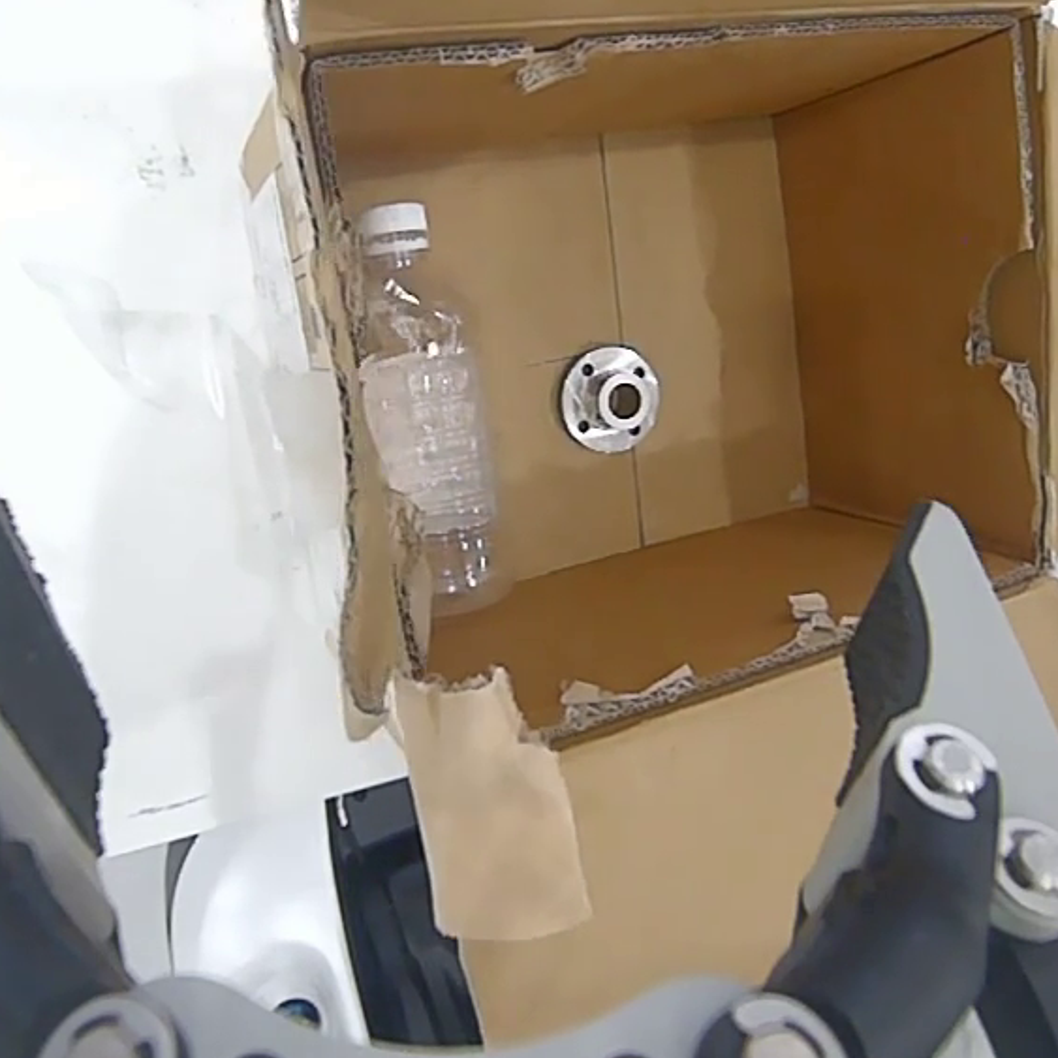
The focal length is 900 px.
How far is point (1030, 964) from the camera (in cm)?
7.8
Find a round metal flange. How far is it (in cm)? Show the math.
Position in the image: (607, 393)
Endpoints: (609, 344), (609, 451)
Size in pixels = 451 - 344 = 107 px
Real size ≈ 5.6 cm
Depth = focal length * real size / size in pixels = 900 * 5.6 / 107 = 47.1 cm
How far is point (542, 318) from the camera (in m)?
0.463
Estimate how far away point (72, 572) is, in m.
0.407
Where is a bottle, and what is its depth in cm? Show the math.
Position in the image: (423, 406)
Endpoints: (390, 206), (457, 606)
Size in pixels = sqrt((457 - 390)^2 + (606 - 206)^2) = 406 px
Real size ≈ 18.7 cm
Depth = focal length * real size / size in pixels = 900 * 18.7 / 406 = 41.5 cm
